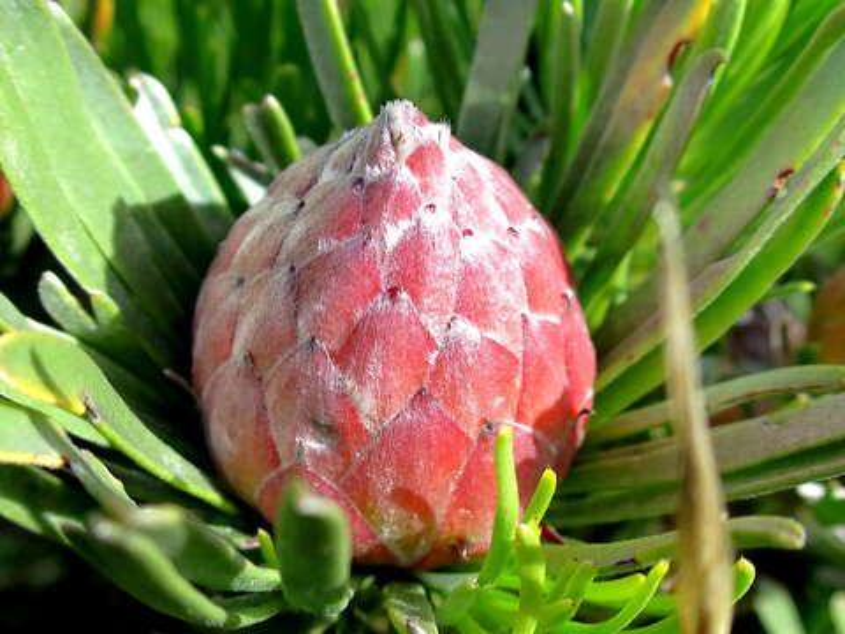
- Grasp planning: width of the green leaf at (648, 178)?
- 0.5 cm.
